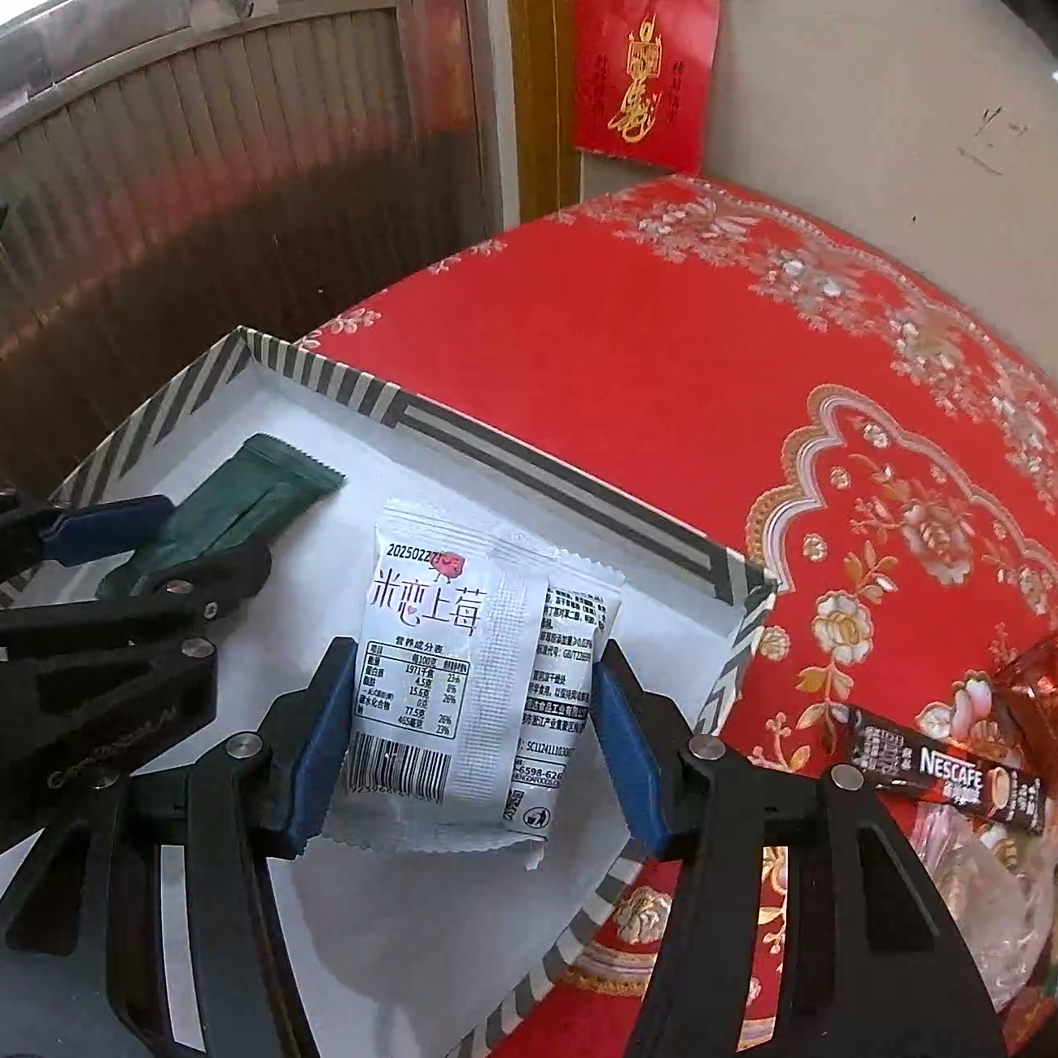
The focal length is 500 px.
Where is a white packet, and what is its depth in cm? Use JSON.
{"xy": [455, 676], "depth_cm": 10.2}
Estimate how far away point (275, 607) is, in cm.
15.3
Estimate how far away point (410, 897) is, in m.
0.104
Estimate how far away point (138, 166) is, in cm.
24.2
